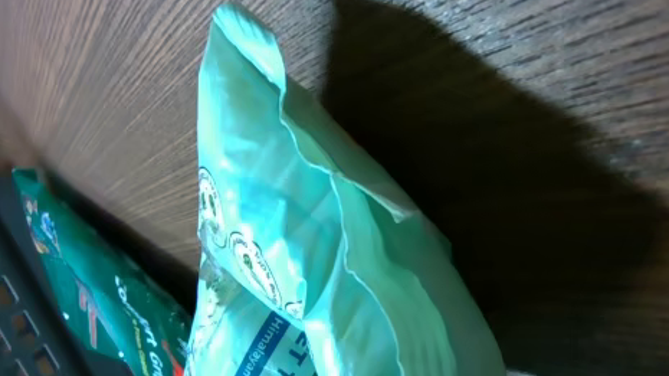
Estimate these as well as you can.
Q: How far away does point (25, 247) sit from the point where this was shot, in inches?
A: About 18.0 in
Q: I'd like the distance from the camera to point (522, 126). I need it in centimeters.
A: About 6.7 cm
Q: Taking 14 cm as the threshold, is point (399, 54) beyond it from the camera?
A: No
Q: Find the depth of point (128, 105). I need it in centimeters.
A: About 17.8 cm
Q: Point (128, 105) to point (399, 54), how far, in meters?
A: About 0.132 m
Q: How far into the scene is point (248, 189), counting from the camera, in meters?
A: About 0.076 m
